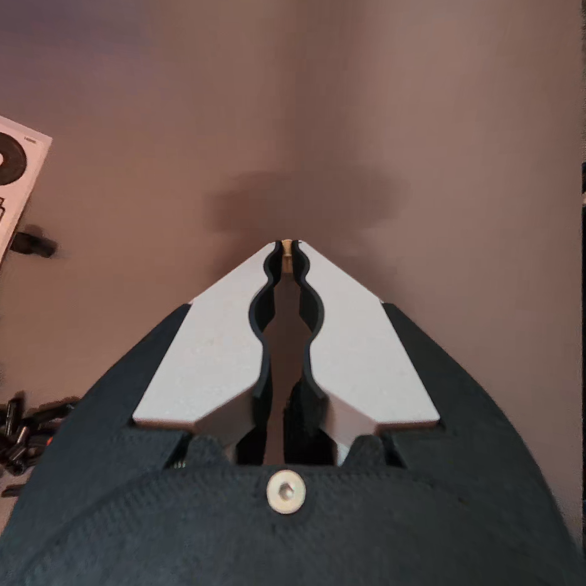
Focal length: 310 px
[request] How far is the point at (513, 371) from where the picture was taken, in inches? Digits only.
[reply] 7.3
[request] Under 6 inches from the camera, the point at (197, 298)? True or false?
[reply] true
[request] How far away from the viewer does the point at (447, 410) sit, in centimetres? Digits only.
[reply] 6.7
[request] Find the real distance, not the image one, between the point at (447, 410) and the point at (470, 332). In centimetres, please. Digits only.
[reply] 13.0
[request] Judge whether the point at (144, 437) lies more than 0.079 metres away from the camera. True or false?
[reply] false
